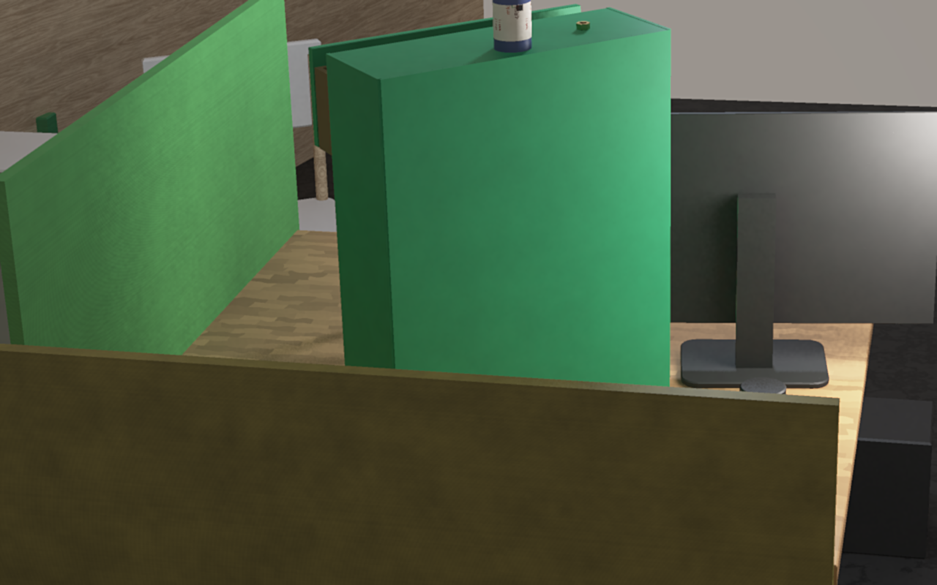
Question: Distance between the monitor located at (x=798, y=233) and the surface at (x=465, y=440) please
Answer: 0.95 m.

Question: Under 4 m from the camera, the surface at (x=625, y=532)? Yes or no?
Answer: Yes.

Question: How much farther from the viewer is the surface at (x=664, y=152) than the surface at (x=465, y=440)?
Answer: 0.49 m.

Question: So is the surface at (x=266, y=286) further from the camera than 6.3 m, would you say? Yes or no?
Answer: No.

Question: Give me the range from the camera to the monitor located at (x=798, y=233).
Answer: 3.02 m.

